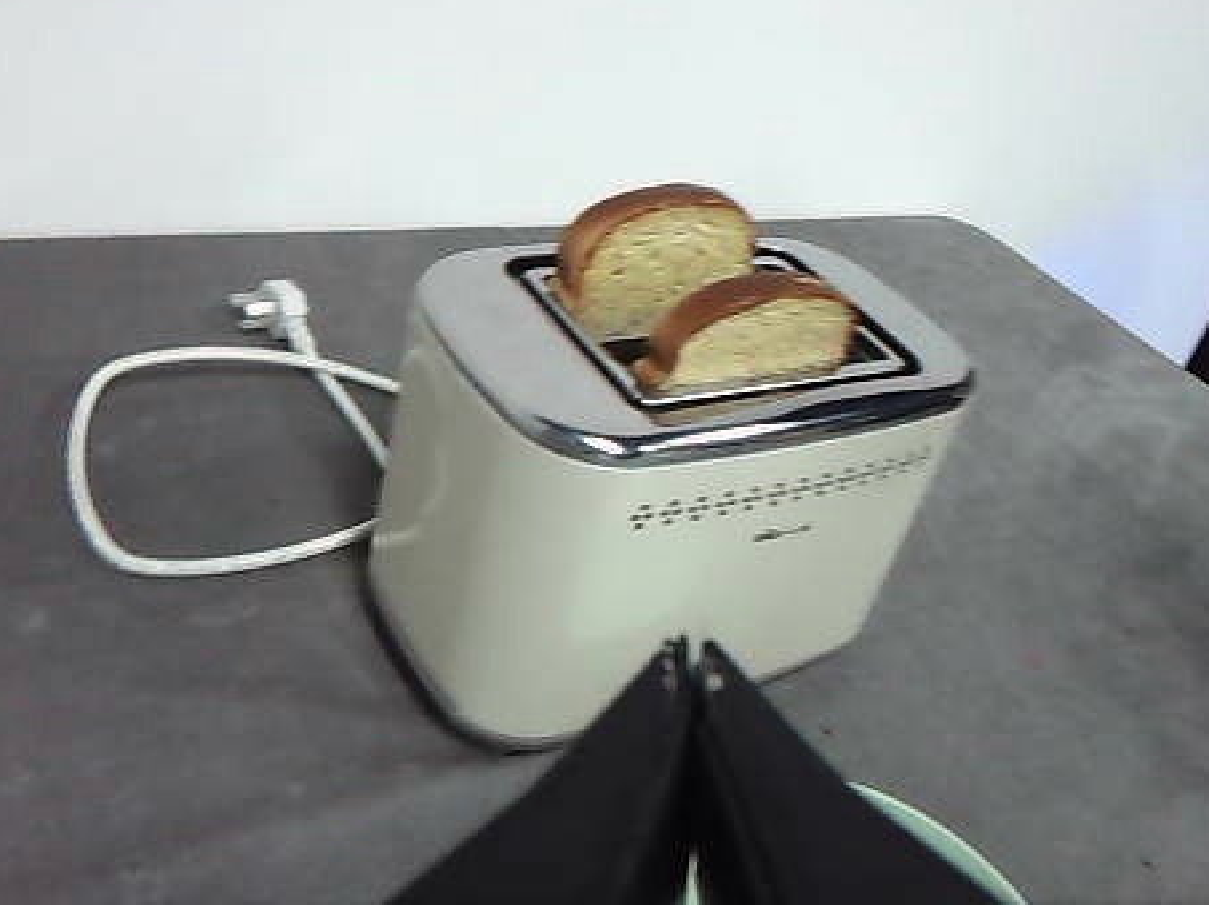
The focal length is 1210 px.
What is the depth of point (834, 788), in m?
0.10
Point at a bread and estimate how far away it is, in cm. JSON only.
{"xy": [649, 246], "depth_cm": 52.6}
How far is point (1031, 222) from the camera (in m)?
1.40
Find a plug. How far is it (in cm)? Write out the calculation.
Pixel: (276, 308)
Edges: (242, 323), (306, 297)
Size in the image = sqrt((306 - 242)^2 + (323 - 297)^2) = 69 px
Actual size: about 4.2 cm
Depth = focal length * actual size / size in the image = 1210 * 4.2 / 69 = 73.7 cm
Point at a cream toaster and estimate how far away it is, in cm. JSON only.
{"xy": [577, 516], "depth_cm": 45.3}
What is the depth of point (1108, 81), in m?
1.31
